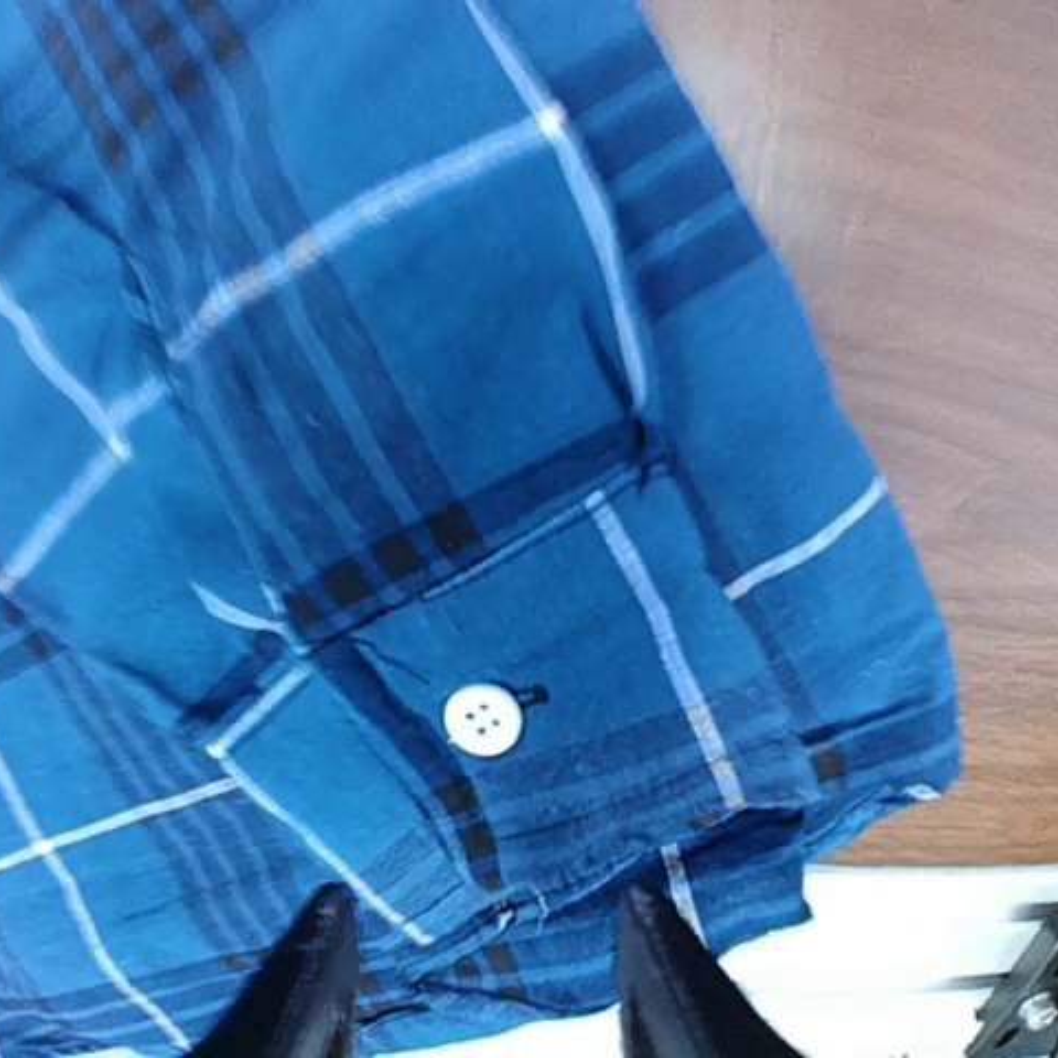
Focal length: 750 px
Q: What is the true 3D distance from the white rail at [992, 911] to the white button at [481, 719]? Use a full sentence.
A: The estimated distance from the white button at [481, 719] to the white rail at [992, 911] is 15.0 cm.
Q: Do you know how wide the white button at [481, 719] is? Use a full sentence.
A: From the image, the width of the white button at [481, 719] is estimated at 1.4 cm.
